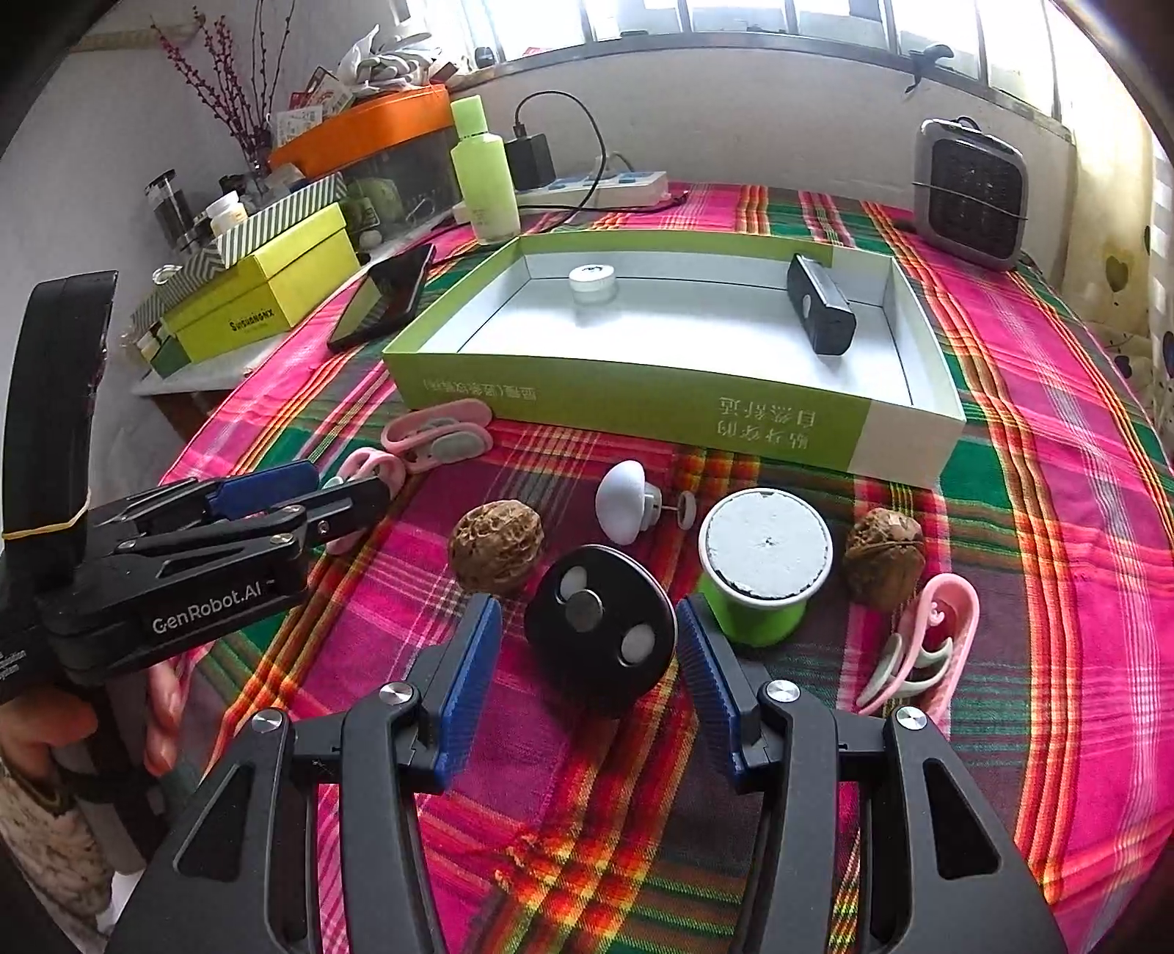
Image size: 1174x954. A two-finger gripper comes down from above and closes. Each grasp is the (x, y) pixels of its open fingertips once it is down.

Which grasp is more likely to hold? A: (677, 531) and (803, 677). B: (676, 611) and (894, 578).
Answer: A

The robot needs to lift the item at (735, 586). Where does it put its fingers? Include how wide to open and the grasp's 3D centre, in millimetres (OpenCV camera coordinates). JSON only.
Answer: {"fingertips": [[686, 495], [828, 702]], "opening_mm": 79, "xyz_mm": [48, 27, 119]}

